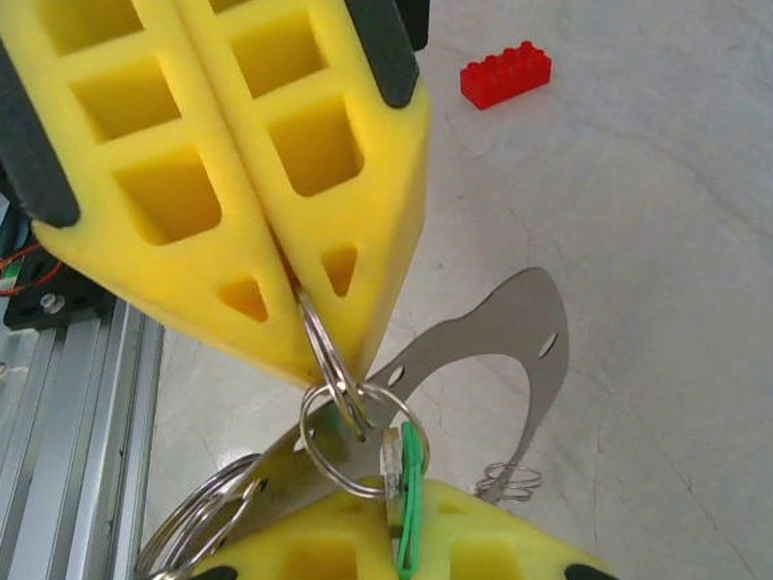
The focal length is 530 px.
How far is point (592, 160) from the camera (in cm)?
35.5
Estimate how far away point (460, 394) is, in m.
0.270
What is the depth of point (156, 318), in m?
0.068
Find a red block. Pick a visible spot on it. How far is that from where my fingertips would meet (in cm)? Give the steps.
Where the fingertips would meet: at (400, 511), depth ≈ 9.3 cm
Red block: at (495, 79), depth ≈ 39.3 cm
Forward = object depth - fingertip depth = 39.3 - 9.3 = 30.0 cm
Right of the fingertips ≈ 7.6 cm
Down from the fingertips ≈ -21.2 cm
Total distance = sqrt(forward^2 + right^2 + down^2) = sqrt(30.0^2 + 7.6^2 + (-21.2)^2) = 37.5 cm
